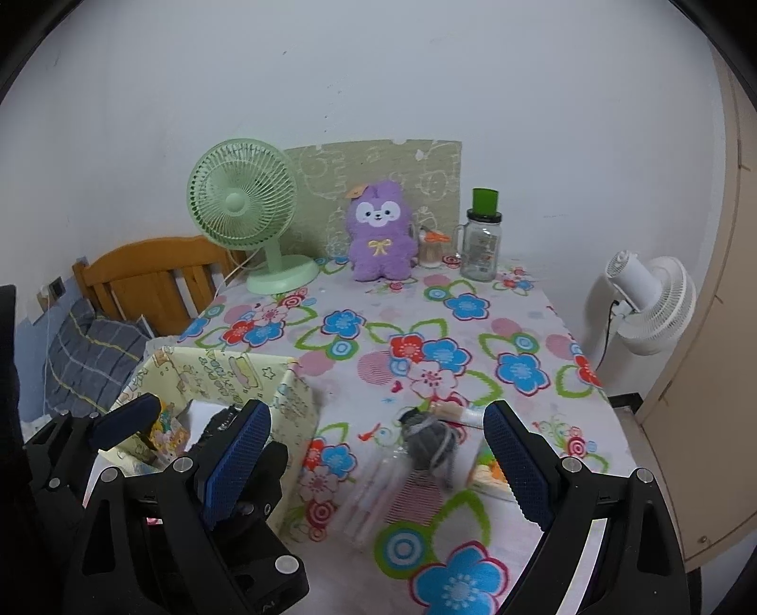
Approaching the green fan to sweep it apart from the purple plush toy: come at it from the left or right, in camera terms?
Right
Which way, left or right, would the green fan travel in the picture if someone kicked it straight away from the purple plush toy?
Left
